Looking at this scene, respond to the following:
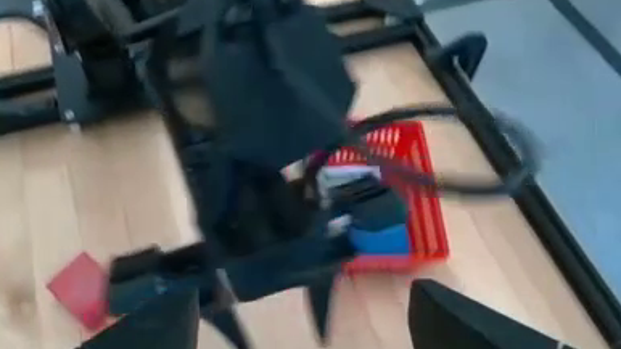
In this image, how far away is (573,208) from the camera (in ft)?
5.30

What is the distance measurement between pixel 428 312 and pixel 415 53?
60.8cm

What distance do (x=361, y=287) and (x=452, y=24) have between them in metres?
1.75

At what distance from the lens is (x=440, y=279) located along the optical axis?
1.639 feet

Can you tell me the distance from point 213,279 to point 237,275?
0.04 m

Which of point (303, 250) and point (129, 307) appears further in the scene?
point (129, 307)

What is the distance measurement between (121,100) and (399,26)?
0.35 metres

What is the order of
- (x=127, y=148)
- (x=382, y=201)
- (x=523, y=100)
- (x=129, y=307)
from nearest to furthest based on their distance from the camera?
(x=129, y=307)
(x=382, y=201)
(x=127, y=148)
(x=523, y=100)

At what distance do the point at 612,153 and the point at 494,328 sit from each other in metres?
1.90

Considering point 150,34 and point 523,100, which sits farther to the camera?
point 523,100

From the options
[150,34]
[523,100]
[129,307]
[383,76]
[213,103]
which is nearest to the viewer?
[213,103]

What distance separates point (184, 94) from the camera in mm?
240

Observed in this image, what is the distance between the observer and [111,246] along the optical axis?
0.49 metres

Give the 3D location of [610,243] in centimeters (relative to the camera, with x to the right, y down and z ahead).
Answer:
(85.0, 20.1, 155.6)

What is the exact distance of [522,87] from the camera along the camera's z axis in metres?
1.89

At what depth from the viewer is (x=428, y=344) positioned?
0.10 metres

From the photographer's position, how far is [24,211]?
503mm

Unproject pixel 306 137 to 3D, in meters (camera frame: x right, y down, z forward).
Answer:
(-0.002, -0.015, 0.220)

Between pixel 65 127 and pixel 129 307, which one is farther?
pixel 65 127

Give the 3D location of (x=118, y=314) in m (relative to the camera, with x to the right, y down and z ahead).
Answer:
(-0.107, 0.078, 0.278)

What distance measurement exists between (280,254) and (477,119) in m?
0.41

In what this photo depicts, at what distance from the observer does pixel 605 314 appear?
1.572 ft

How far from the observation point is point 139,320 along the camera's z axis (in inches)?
3.20
